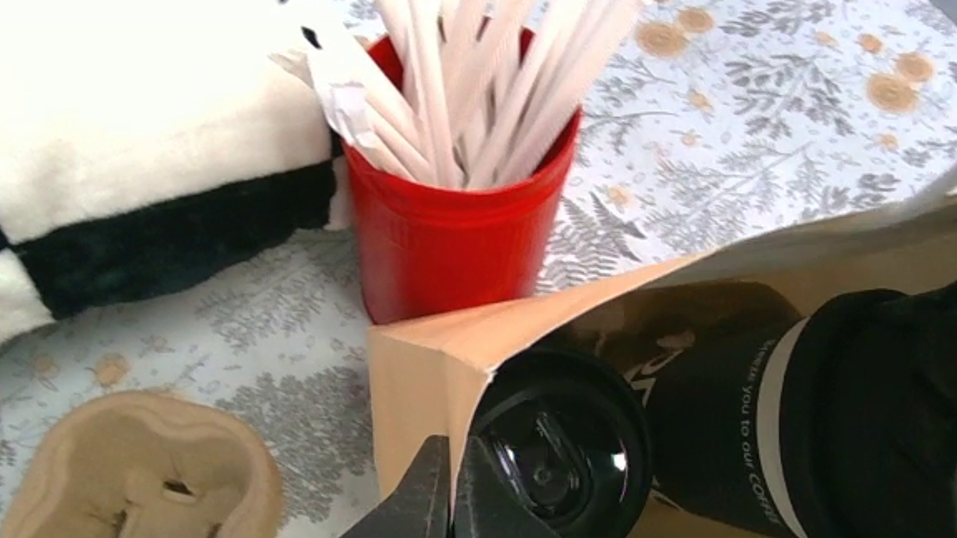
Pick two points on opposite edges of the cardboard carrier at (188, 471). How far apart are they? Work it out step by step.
Real size ≈ 10.7 cm
Opposite edges: (25, 471), (278, 471)
Size in the image = 278 - 25 = 253 px
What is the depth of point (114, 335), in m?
0.41
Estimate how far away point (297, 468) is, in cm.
38.6
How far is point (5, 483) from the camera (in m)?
0.37
